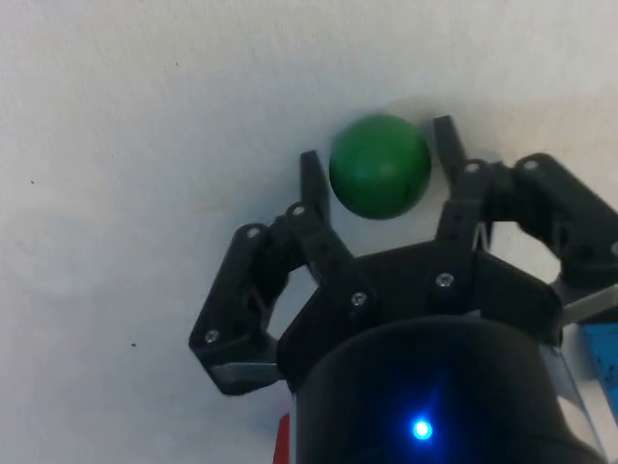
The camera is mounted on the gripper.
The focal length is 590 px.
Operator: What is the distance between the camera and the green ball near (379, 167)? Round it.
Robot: 24 centimeters
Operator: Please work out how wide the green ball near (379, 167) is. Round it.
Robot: 4 centimeters
